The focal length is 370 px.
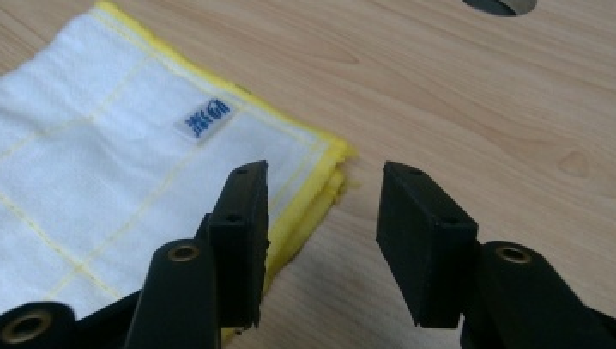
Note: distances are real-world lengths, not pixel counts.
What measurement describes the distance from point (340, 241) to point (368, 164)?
1.43 inches

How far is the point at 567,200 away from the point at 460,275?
0.355 ft

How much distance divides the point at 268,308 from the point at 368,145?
0.255ft

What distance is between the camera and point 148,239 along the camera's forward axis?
118 millimetres

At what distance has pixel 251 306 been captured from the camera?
7.5 centimetres

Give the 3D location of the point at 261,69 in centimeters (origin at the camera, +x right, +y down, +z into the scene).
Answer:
(-2.2, -5.0, 17.8)

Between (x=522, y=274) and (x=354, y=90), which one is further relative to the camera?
(x=354, y=90)

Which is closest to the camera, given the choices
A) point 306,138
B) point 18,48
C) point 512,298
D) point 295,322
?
point 512,298

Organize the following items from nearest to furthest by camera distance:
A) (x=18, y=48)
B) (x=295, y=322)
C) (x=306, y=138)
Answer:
(x=295, y=322) < (x=306, y=138) < (x=18, y=48)

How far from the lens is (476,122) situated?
0.561 ft

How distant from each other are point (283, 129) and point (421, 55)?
3.50 inches

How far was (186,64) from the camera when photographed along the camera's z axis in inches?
6.34

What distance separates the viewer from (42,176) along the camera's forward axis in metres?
0.130

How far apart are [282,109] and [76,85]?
3.52 inches

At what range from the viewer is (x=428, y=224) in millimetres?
73

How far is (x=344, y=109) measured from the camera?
169mm

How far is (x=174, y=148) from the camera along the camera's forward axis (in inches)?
5.61

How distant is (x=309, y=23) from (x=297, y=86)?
4.8cm

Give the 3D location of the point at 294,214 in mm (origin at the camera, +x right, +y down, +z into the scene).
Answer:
(-5, 14, 131)

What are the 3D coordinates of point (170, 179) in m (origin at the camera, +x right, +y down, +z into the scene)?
(-0.051, 0.002, 0.136)

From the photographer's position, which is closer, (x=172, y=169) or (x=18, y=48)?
(x=172, y=169)

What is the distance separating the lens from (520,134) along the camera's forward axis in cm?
16.9

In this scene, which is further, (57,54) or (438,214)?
(57,54)
